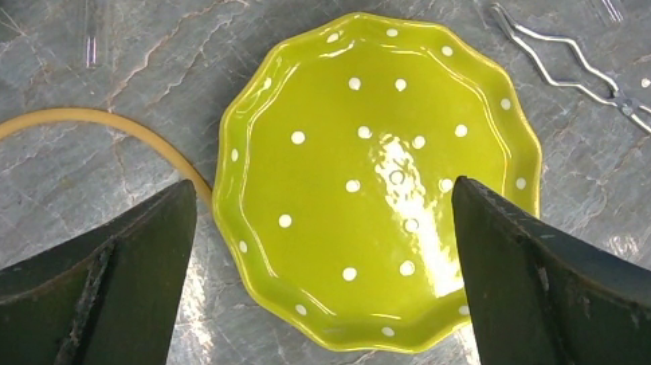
I need the approach-axis distance from the fingertips to the dotted yellow-green plate at (351, 136).
1) 59 millimetres 2) 30 millimetres 3) 15 millimetres 4) 116 millimetres

4

Find the left/right offset of the dotted yellow-green plate at (351, 136) relative to the tips of the gripper.

Right by 14 millimetres.

